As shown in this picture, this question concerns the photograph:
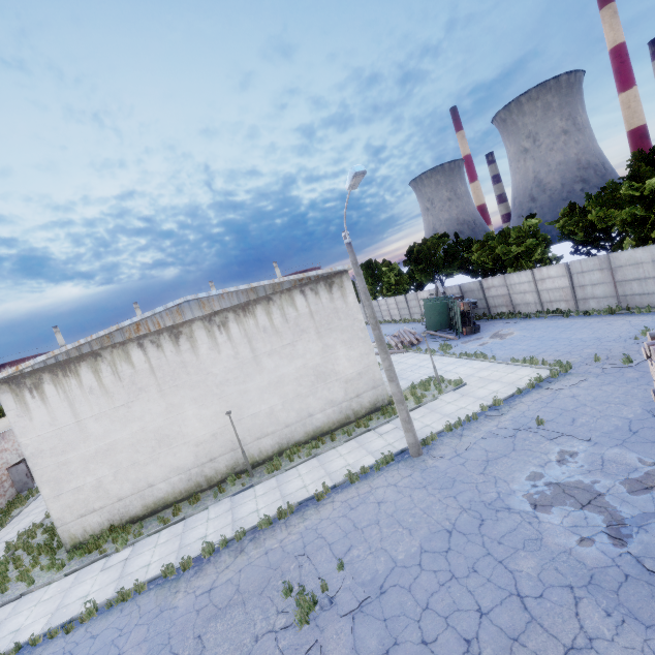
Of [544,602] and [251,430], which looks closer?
[544,602]

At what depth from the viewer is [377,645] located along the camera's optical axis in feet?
21.8

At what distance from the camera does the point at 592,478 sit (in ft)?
29.4

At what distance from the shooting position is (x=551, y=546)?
7499 millimetres

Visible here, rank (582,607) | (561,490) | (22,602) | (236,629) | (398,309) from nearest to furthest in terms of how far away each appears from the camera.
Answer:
1. (582,607)
2. (236,629)
3. (561,490)
4. (22,602)
5. (398,309)

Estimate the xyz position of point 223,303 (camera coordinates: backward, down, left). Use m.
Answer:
(-16.11, -1.17, 5.07)

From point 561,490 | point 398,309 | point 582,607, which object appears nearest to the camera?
point 582,607

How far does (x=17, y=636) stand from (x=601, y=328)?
2914 cm

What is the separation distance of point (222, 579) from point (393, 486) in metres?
5.99

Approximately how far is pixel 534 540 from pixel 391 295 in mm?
46084

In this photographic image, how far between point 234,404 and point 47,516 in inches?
544

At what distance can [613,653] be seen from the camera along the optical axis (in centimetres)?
538

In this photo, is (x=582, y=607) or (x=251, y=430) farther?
(x=251, y=430)

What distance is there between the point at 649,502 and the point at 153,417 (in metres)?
17.2

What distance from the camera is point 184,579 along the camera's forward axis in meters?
10.4

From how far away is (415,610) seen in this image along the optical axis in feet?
23.3

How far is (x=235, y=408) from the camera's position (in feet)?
53.2

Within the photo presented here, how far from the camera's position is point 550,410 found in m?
12.9

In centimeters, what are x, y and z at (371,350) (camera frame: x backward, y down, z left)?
(-1832, 130, -242)

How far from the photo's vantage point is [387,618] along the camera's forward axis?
711 centimetres

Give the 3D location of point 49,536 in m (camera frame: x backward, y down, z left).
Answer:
(-16.03, 10.20, 13.56)

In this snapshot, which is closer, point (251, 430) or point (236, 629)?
point (236, 629)

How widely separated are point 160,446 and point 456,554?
13.0 metres
